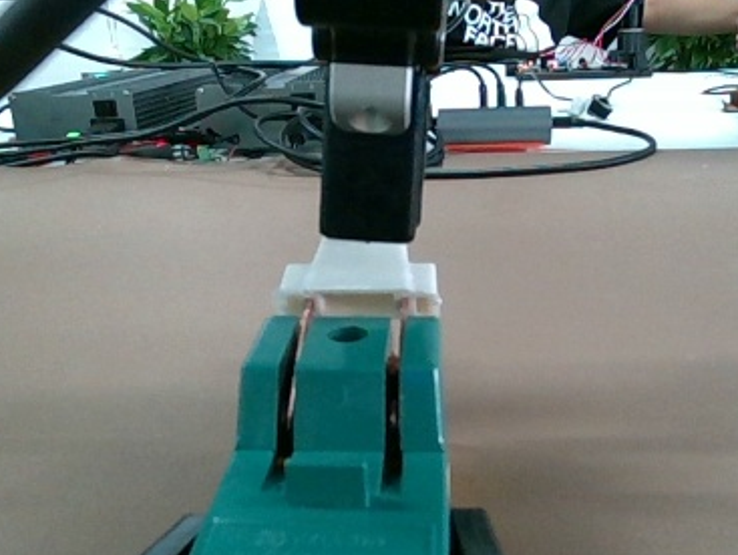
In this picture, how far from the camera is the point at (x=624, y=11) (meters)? 1.208
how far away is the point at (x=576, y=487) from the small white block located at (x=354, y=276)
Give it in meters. 0.078
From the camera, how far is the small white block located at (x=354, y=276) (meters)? 0.195
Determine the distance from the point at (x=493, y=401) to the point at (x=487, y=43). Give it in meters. 1.490
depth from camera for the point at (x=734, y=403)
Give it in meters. 0.232
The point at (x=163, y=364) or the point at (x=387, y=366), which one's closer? point at (x=387, y=366)
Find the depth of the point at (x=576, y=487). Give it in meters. 0.197
